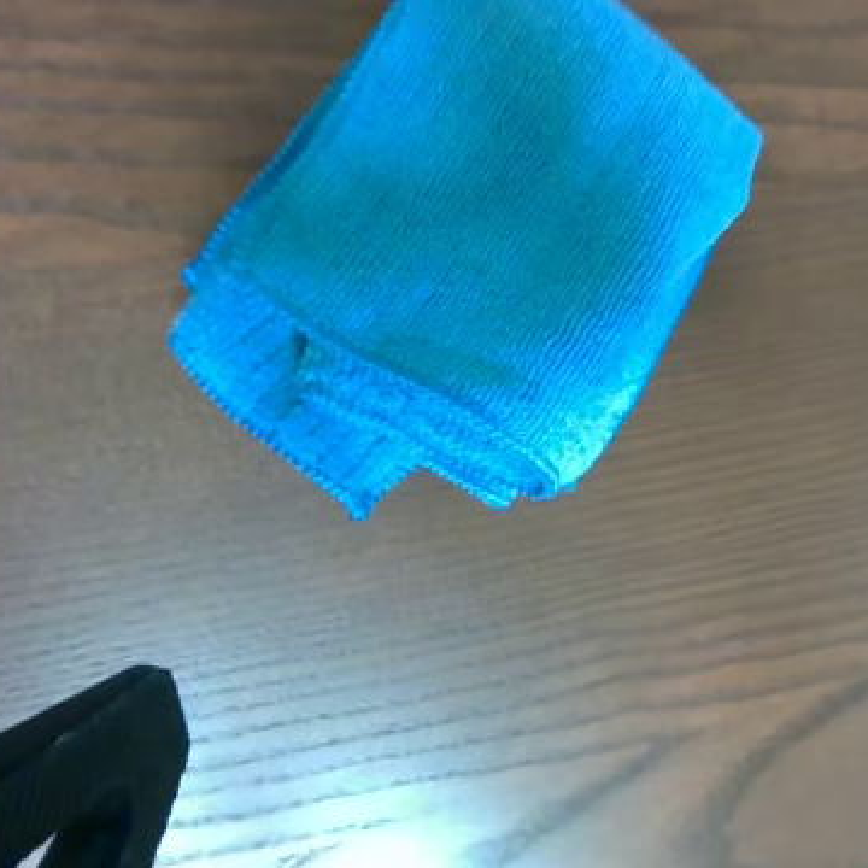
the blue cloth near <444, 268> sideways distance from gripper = left 2.6 cm
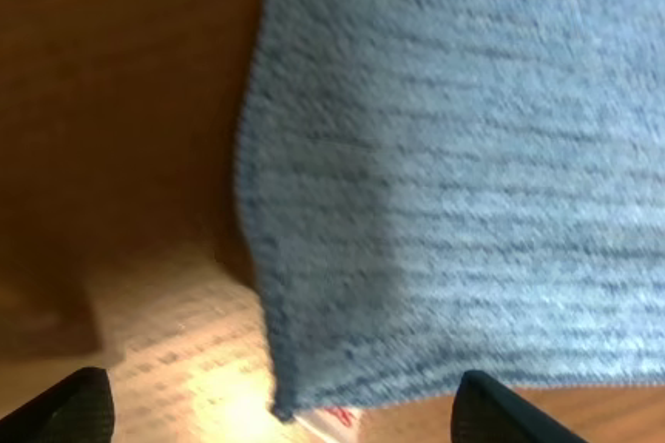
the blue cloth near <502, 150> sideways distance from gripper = right 5.3 cm
